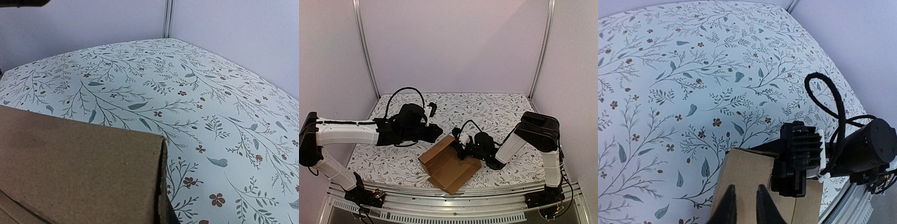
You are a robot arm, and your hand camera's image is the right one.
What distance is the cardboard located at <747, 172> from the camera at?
approx. 15.5 centimeters
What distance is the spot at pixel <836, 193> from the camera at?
approx. 29.8 centimeters
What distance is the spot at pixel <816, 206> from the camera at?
approx. 23.2 centimeters
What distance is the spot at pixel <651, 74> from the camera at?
approx. 27.2 centimeters
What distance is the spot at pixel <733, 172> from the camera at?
approx. 15.5 centimeters
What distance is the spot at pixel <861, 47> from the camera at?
approx. 48.6 centimeters
